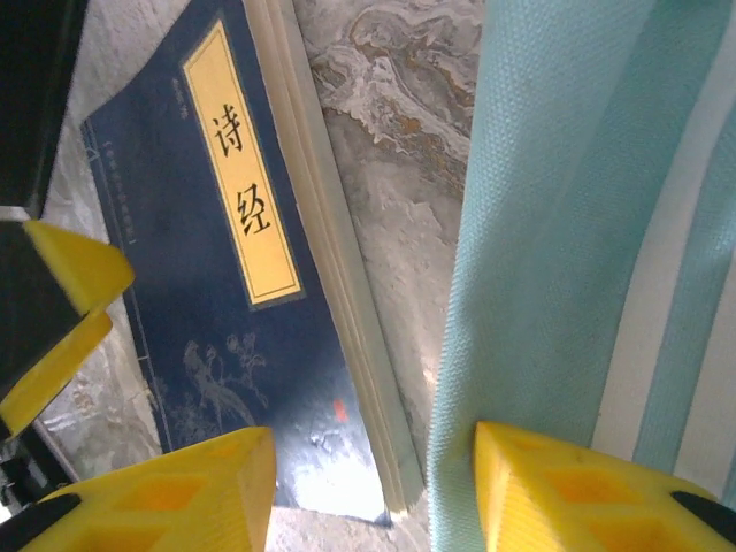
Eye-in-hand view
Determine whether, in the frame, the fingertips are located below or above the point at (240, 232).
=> The fingertips appear below the point at (240, 232) in the frame.
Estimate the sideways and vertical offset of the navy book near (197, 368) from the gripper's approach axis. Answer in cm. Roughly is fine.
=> To line the gripper up with the navy book near (197, 368) in its own frame, it should move 8 centimeters left and 5 centimeters down.
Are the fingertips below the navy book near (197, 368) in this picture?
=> Yes.
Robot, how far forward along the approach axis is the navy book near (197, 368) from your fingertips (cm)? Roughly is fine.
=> The axial distance from the jaws to the navy book near (197, 368) is 9 centimeters.
